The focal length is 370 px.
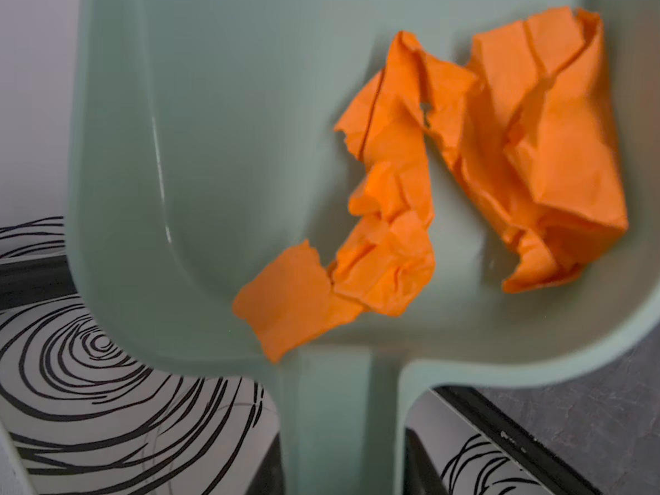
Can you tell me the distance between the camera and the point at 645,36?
7.7 cm

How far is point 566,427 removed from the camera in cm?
35.7

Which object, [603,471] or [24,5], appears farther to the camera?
[603,471]

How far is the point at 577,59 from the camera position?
9.0cm

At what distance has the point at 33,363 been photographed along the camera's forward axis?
1.126ft

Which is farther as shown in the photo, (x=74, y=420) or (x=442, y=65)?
(x=74, y=420)

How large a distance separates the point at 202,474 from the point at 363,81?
1.074 ft

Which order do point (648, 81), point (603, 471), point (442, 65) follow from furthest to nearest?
point (603, 471), point (442, 65), point (648, 81)

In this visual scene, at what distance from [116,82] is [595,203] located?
13.0 centimetres

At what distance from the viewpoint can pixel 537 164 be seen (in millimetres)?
88

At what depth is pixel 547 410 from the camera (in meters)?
0.365

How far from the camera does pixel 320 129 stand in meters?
0.110

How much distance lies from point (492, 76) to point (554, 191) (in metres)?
0.033

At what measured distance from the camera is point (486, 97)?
9.6cm

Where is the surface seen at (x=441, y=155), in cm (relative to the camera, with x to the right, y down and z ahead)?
(3.1, -2.4, 10.1)

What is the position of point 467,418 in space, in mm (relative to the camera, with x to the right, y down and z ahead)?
(160, 183, 430)

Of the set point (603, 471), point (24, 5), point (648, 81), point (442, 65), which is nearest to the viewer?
point (648, 81)

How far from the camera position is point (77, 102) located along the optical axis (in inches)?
3.89

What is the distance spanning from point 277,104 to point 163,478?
31.2 cm

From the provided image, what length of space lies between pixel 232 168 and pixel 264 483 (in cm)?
7.9

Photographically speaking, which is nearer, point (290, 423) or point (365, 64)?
point (290, 423)

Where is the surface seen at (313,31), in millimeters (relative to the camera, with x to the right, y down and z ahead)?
(-4, -60, 108)

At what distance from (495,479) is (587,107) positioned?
0.432m
